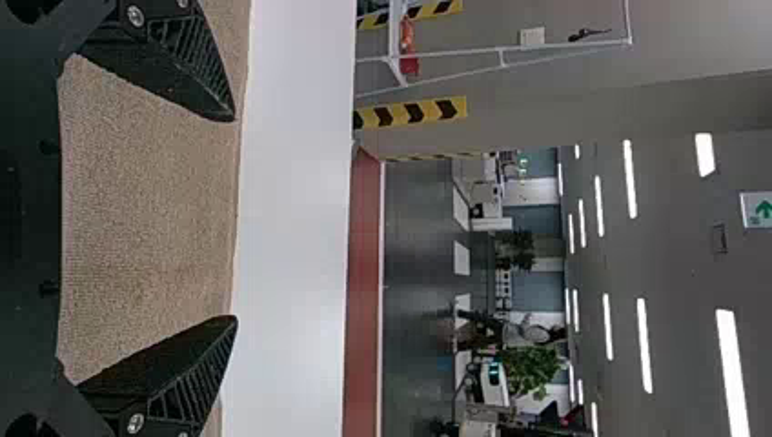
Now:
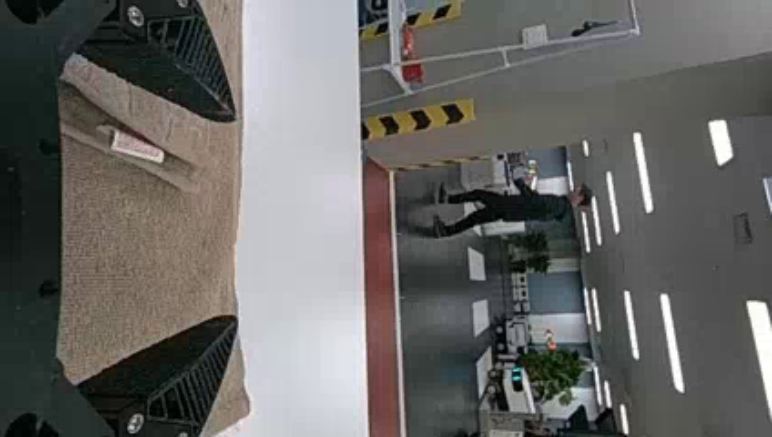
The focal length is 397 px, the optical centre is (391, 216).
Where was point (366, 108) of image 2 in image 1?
[362, 98]
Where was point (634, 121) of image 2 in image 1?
[626, 129]
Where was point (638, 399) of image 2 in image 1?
[609, 399]
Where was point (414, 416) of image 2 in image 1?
[390, 403]
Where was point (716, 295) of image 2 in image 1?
[689, 303]
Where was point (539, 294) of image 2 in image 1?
[522, 291]
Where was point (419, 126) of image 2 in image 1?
[412, 119]
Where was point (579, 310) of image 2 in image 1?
[560, 309]
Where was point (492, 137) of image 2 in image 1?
[485, 135]
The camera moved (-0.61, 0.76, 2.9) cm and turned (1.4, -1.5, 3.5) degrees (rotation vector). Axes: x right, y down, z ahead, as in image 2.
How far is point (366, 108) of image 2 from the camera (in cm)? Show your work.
Same point in image 1: (362, 98)
Lens distortion: small
Without the rotation = (362, 98) rotated by (-1.4, 1.5, -3.5) degrees = (366, 110)
Shift in y = 110 - 108 = 2 px, too small to triangulate
Estimated depth ≈ 236.6 cm
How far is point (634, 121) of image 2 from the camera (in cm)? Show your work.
Same point in image 1: (626, 129)
Lens distortion: small
Without the rotation = (626, 129) rotated by (-1.4, 1.5, -3.5) degrees = (633, 123)
Shift in y = 123 - 121 = 2 px, too small to triangulate
Estimated depth ≈ 236.2 cm
